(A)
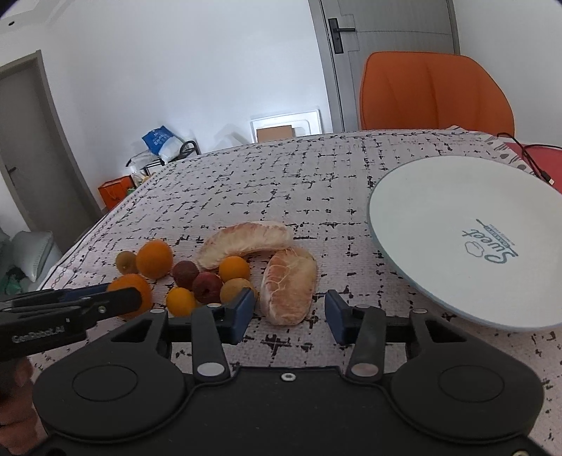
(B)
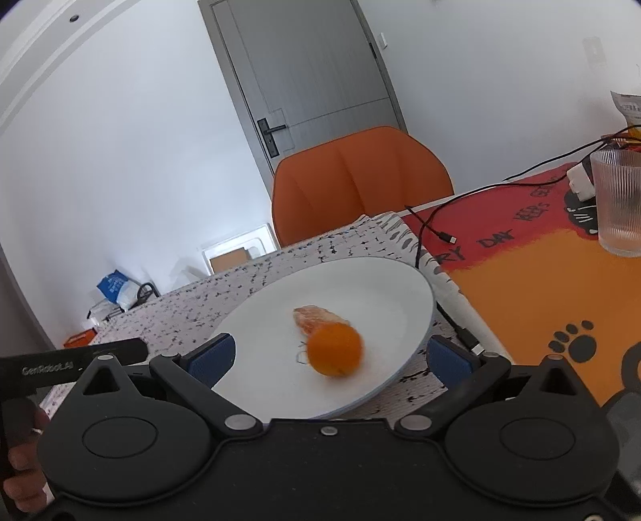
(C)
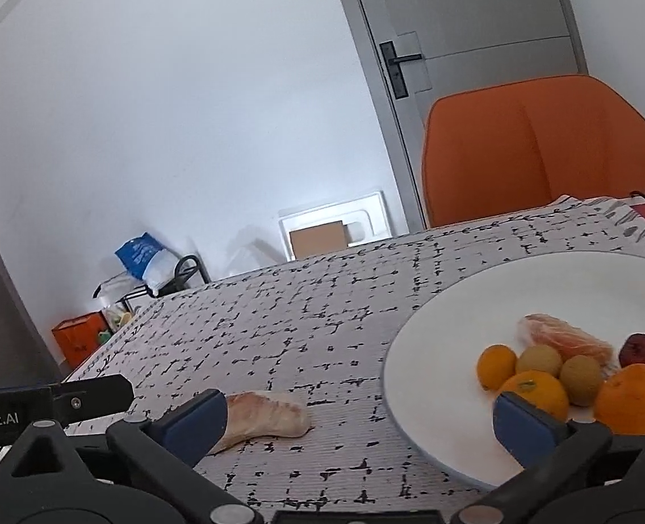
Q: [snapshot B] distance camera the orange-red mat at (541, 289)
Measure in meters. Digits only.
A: 0.222
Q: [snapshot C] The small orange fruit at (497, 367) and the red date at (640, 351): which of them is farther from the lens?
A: small orange fruit
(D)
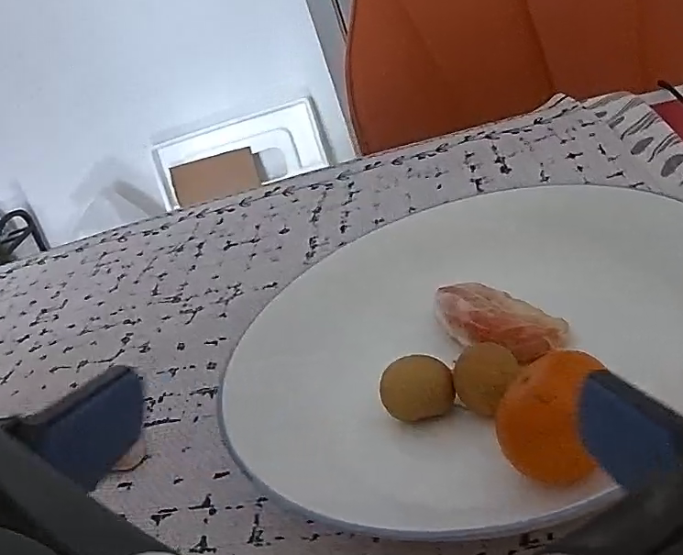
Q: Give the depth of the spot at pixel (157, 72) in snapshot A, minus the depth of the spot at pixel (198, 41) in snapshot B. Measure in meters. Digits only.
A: 0.209
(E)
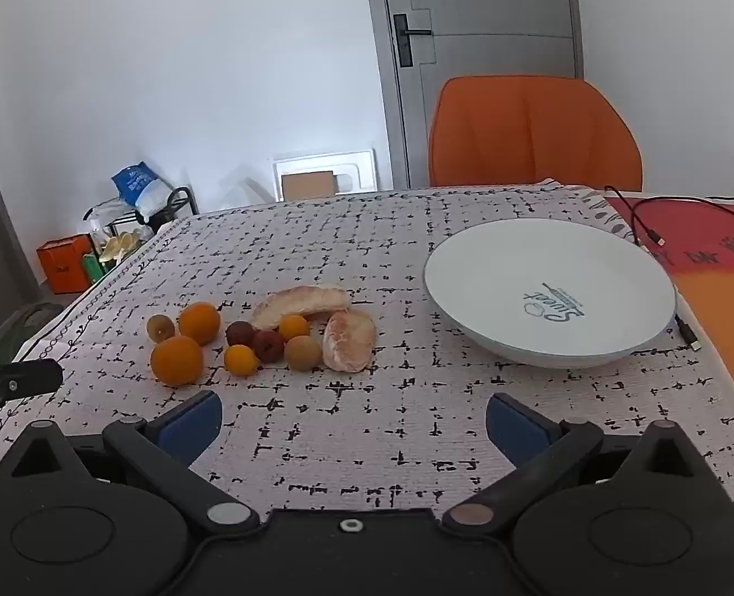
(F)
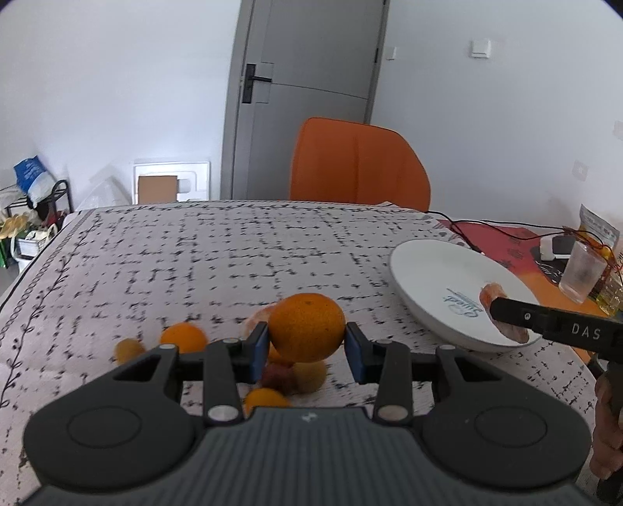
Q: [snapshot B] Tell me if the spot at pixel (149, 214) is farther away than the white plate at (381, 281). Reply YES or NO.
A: YES
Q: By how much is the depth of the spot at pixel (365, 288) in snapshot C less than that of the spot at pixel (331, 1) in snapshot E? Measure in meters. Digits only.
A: 0.964
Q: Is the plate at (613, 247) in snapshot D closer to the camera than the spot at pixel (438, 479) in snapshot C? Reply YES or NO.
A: NO
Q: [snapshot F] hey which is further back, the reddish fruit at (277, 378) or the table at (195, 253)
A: table
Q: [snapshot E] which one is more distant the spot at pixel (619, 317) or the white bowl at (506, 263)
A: white bowl at (506, 263)
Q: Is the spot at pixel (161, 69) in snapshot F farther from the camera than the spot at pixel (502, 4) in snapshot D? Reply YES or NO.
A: YES
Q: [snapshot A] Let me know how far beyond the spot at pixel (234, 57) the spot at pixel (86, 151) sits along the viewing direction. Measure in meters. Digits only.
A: 0.572
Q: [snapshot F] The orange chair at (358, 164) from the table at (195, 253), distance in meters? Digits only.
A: 0.631
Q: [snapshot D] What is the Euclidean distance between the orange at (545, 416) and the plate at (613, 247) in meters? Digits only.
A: 0.119
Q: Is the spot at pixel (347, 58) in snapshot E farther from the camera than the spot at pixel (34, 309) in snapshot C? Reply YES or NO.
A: NO
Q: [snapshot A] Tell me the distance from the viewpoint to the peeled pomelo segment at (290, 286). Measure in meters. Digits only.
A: 0.173
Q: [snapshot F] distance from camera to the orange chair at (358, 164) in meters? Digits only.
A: 0.818
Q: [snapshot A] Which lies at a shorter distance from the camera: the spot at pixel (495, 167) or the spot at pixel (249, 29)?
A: spot at pixel (495, 167)
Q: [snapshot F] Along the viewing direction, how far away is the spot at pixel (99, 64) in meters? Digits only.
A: 0.988
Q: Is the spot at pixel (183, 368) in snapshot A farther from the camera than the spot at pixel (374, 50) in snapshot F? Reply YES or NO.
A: NO
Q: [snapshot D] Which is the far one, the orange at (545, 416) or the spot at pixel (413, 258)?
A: spot at pixel (413, 258)
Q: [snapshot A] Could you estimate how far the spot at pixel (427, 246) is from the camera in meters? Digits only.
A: 0.181
